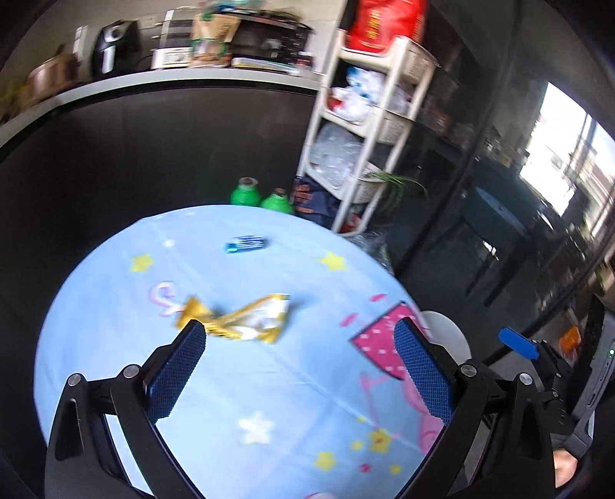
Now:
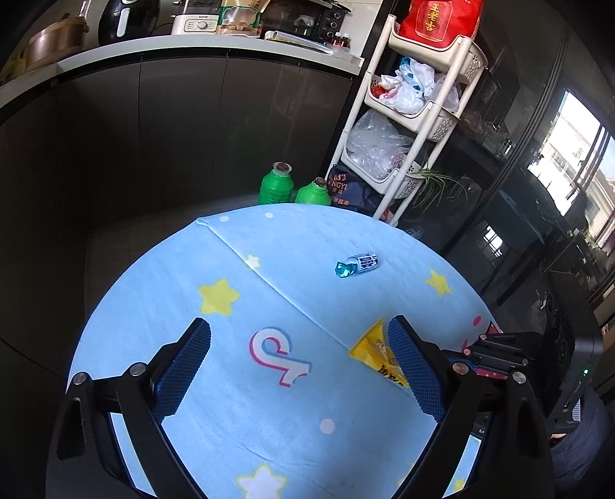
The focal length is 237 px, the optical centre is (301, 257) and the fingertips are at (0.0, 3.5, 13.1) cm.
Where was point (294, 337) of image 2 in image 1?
[180, 288]
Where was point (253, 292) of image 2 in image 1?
[162, 261]
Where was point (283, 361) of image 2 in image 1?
[169, 301]
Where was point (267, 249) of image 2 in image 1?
[181, 235]
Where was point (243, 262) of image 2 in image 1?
[162, 243]
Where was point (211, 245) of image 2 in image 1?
[145, 234]
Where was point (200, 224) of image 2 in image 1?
[142, 222]
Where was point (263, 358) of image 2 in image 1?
[157, 298]
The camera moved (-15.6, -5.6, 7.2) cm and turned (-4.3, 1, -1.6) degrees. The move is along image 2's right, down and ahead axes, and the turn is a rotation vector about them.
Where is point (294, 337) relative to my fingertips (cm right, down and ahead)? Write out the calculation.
In image 1: (180, 288)
Lens distortion: too large to triangulate
Estimated depth: about 20.1 cm
Right of the camera: about -0.6 cm
Down from the camera: about 7.1 cm
Offset = (right, down, depth) - fingertips = (-0.6, 7.1, 20.1) - (0.0, 3.5, 13.1) = (-0.6, 3.6, 7.0) cm
Would closing now pinch that exact spot? no
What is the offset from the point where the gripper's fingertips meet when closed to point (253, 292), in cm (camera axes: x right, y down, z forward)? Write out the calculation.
In image 1: (162, 261)
Lens distortion: too large to triangulate
Estimated depth: about 21.9 cm
Right of the camera: about -4.6 cm
Down from the camera: about 3.3 cm
Offset = (right, down, depth) - fingertips = (-4.6, 3.3, 21.9) - (0.0, 3.5, 13.1) = (-4.6, -0.2, 8.8) cm
Would closing now pinch that exact spot? no
